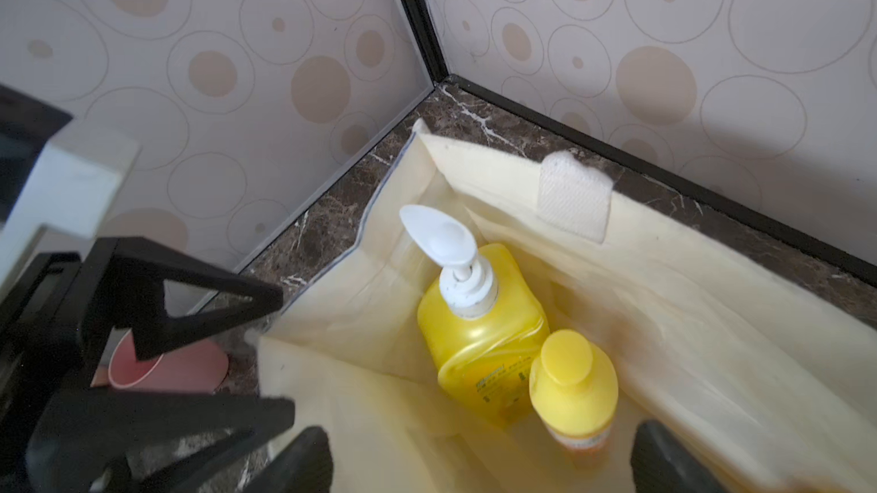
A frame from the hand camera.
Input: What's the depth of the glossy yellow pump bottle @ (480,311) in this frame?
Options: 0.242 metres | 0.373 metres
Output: 0.242 metres
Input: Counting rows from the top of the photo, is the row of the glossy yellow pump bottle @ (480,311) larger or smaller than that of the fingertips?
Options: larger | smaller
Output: smaller
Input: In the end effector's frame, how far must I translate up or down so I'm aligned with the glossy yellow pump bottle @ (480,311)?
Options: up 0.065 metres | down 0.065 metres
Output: down 0.065 metres
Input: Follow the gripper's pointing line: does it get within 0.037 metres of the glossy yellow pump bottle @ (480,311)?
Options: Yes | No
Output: No
